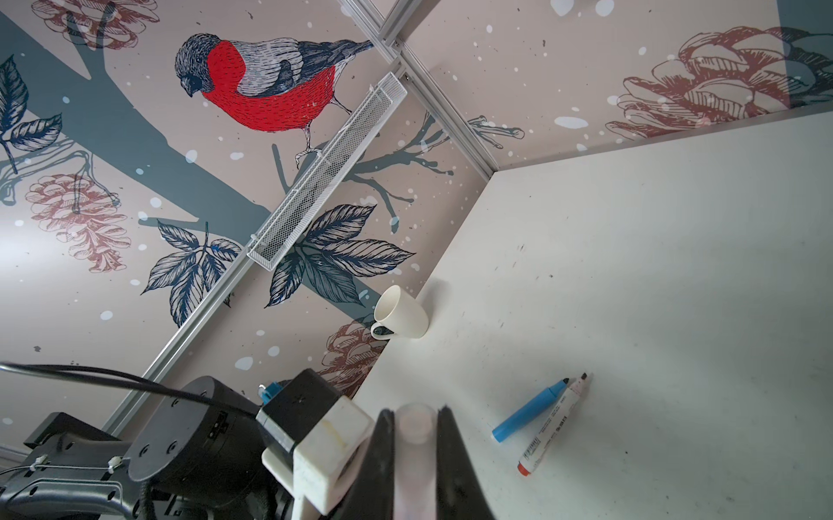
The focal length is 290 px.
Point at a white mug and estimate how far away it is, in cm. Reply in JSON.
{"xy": [400, 315], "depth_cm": 59.0}
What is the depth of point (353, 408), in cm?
13.7
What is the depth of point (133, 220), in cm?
53.5
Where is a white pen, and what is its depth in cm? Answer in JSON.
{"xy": [530, 459], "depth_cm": 33.7}
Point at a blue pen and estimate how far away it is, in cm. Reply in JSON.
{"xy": [545, 399], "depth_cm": 36.5}
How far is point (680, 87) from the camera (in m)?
0.437
